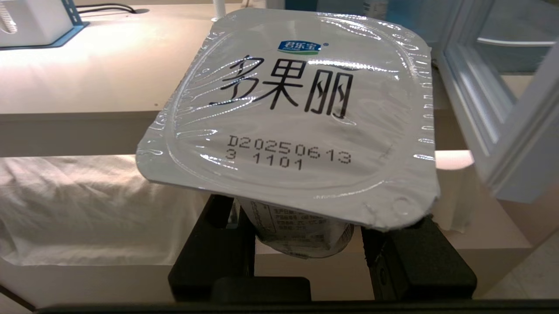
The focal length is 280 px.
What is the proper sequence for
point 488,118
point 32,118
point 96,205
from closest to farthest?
1. point 488,118
2. point 32,118
3. point 96,205

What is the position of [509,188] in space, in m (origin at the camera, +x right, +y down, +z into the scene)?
(0.243, 0.033, 0.298)

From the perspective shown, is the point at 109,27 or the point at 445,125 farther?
the point at 109,27

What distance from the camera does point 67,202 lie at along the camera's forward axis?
2.599ft

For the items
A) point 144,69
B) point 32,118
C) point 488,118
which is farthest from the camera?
point 144,69

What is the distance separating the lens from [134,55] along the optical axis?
25.35 inches

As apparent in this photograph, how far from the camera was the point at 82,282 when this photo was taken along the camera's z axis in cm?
90.4

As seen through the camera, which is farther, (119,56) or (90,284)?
(90,284)

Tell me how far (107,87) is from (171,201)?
1.148 feet

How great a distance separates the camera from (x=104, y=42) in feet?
2.309

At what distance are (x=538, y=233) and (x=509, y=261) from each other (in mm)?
143

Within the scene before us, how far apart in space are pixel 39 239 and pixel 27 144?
48.1 centimetres

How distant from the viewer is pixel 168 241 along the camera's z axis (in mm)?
805

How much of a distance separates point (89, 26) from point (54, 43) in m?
0.138

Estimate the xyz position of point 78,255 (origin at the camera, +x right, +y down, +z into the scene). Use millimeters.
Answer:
(-581, 283, 810)

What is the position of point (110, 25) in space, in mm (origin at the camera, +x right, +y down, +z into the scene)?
(-491, -381, 814)

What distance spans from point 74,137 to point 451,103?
0.638 m

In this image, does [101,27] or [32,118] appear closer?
[32,118]

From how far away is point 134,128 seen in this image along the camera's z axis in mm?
492

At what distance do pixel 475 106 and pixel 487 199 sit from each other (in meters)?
0.729

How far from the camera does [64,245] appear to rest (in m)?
0.820

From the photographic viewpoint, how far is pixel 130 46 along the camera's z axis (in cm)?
68.2

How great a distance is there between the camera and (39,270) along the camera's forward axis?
0.843 metres
